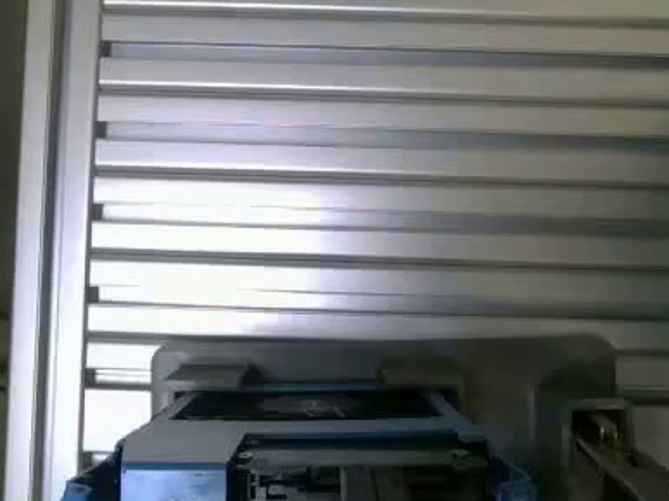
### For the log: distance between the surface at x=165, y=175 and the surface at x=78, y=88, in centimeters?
6.1 cm

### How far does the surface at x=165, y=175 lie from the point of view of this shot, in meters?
0.331 m

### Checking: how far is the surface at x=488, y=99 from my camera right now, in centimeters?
33.2 cm

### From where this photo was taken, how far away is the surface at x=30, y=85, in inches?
13.0 in

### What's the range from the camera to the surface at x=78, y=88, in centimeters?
33.1 cm

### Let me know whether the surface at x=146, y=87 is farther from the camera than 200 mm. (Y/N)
Y

